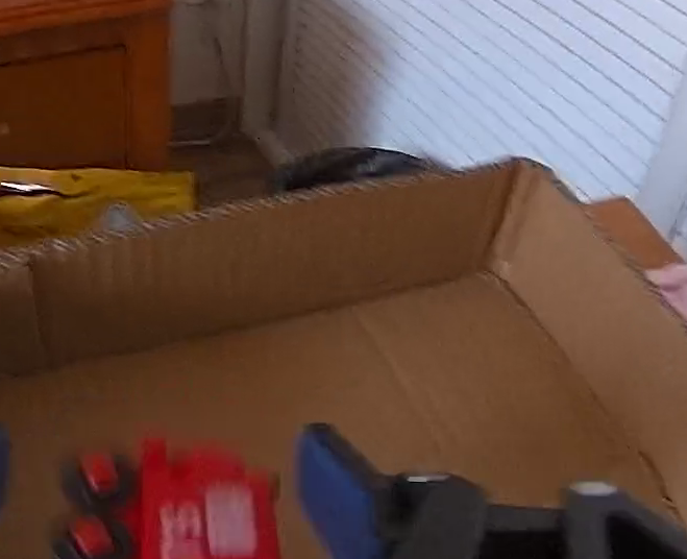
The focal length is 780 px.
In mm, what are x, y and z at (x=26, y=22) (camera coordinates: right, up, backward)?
(-296, 250, -674)

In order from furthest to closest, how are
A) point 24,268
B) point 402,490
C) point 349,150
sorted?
point 349,150 → point 24,268 → point 402,490

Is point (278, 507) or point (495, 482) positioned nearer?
point (278, 507)

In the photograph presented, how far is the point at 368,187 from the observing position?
0.970ft

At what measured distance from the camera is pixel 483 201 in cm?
33.1

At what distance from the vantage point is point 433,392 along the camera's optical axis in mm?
305

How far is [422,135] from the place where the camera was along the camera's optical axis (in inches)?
40.55

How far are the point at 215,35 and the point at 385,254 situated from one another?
1040 millimetres

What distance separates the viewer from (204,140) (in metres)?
1.379

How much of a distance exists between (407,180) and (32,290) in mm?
147

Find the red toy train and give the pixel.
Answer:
[170,555]

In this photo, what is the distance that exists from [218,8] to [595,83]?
0.720 meters

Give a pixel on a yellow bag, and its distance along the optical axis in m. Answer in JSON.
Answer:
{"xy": [77, 201], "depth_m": 0.805}

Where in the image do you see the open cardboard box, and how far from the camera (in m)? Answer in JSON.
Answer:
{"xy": [213, 233], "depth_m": 0.274}

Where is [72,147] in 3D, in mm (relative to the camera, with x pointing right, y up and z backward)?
(-294, 146, -808)

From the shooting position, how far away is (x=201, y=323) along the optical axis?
0.983 feet

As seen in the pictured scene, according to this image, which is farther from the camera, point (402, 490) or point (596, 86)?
point (596, 86)

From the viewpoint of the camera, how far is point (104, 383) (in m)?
0.280

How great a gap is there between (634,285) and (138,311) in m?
0.188

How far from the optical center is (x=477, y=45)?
34.48 inches
